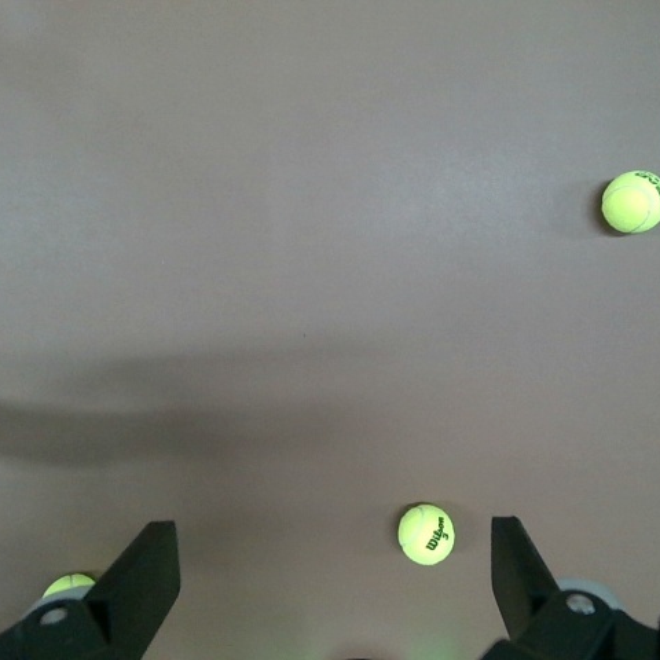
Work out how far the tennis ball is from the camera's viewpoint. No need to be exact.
623 mm
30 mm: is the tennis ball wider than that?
yes
